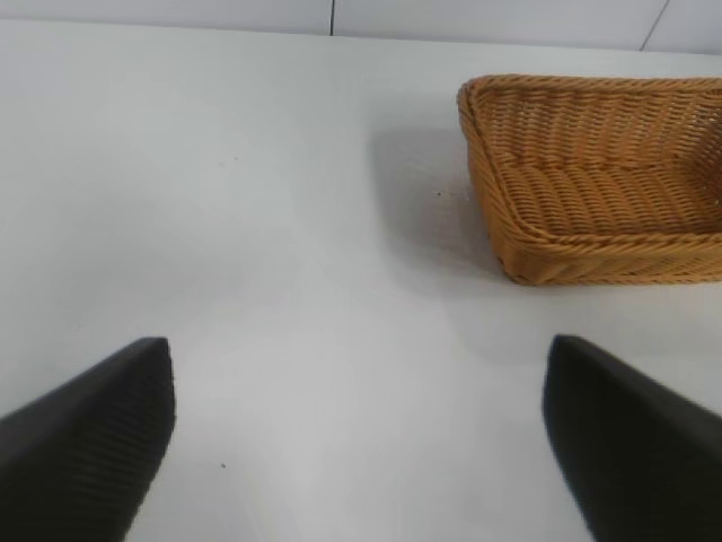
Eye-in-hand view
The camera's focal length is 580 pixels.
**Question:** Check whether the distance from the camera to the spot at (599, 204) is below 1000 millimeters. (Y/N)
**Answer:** Y

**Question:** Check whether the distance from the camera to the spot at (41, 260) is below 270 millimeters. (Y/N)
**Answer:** N

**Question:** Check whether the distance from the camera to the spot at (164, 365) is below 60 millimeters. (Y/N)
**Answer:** N

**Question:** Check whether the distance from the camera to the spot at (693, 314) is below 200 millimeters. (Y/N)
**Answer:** N

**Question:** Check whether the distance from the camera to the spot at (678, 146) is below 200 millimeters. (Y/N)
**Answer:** N

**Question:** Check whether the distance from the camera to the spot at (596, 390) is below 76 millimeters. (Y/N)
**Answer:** N

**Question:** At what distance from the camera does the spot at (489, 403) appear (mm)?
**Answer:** The distance between the lens and the spot at (489, 403) is 400 millimeters.

